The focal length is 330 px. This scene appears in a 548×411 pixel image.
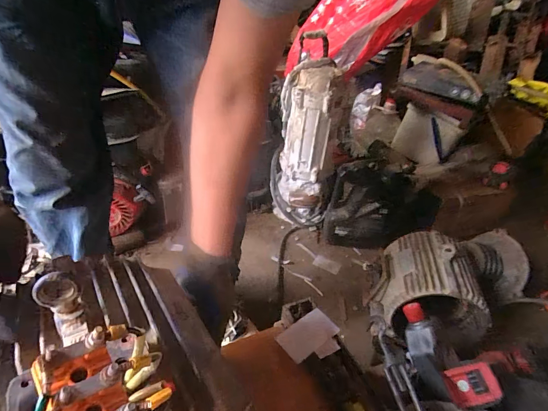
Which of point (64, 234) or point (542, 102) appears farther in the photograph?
point (542, 102)

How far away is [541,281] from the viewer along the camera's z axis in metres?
1.256

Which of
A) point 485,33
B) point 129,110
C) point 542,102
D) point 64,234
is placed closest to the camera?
point 64,234

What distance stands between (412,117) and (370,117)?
0.274m

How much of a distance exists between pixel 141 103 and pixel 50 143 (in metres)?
0.526

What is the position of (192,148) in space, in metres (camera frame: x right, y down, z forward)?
(-0.108, -0.075, 0.436)

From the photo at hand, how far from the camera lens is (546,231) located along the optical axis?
132.3 centimetres

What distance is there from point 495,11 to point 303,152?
4.622 ft

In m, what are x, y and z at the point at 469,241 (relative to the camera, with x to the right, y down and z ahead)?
(0.576, 0.107, 0.974)

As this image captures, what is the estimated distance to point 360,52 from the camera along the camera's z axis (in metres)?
1.393

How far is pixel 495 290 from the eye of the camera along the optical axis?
0.881m

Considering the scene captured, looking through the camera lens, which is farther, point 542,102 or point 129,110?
point 542,102

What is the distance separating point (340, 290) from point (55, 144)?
2.569ft

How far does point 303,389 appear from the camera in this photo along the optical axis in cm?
51.1

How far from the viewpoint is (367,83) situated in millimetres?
1577

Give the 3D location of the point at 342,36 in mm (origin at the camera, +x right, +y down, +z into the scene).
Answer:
(289, -709, 1387)

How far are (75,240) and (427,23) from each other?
1.588 metres

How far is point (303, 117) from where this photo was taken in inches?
38.74

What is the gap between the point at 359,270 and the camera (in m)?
1.037

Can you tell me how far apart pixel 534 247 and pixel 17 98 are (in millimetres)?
1694

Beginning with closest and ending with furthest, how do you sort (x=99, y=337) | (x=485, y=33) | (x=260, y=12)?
(x=99, y=337), (x=260, y=12), (x=485, y=33)

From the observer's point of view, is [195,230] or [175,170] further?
[175,170]

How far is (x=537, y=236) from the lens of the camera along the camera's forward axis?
134.0 cm
